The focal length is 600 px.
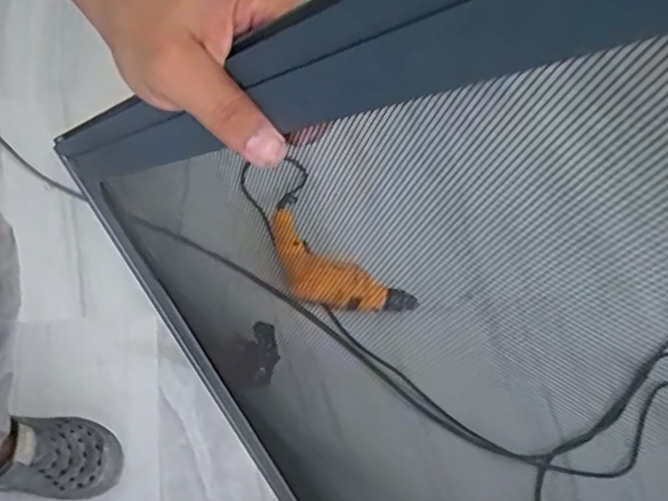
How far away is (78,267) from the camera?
3.577ft

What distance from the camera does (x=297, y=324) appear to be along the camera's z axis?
108.8cm

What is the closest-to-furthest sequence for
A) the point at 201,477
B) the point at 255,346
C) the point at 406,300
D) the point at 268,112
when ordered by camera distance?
the point at 268,112 → the point at 201,477 → the point at 255,346 → the point at 406,300

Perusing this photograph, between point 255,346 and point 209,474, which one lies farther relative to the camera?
point 255,346

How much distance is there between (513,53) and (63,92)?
1350 millimetres

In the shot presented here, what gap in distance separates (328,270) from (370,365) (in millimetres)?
190

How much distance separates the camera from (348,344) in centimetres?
107.4

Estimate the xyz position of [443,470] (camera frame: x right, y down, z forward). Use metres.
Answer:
(0.172, 0.353, 0.970)

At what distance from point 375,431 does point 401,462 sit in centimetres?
6.3

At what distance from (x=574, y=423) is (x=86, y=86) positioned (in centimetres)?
118.4

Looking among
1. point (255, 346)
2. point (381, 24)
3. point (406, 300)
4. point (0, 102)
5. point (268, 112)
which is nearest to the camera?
point (381, 24)

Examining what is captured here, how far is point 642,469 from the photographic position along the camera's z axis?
40.78 inches

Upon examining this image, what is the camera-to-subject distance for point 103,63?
128.9 centimetres

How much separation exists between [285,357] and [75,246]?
46.0 centimetres

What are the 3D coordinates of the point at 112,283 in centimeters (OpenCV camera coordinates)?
(-41.1, 6.0, 107.4)

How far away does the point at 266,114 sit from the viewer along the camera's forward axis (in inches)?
10.22

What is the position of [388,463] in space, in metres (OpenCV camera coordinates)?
(0.085, 0.343, 0.964)

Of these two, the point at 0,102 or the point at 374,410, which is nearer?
the point at 374,410

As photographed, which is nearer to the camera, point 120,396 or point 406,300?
point 120,396

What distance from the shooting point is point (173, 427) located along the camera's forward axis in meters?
0.92

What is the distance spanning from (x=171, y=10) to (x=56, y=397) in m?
0.83

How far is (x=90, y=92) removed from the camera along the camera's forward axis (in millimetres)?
1311

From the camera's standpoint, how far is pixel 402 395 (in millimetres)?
1031
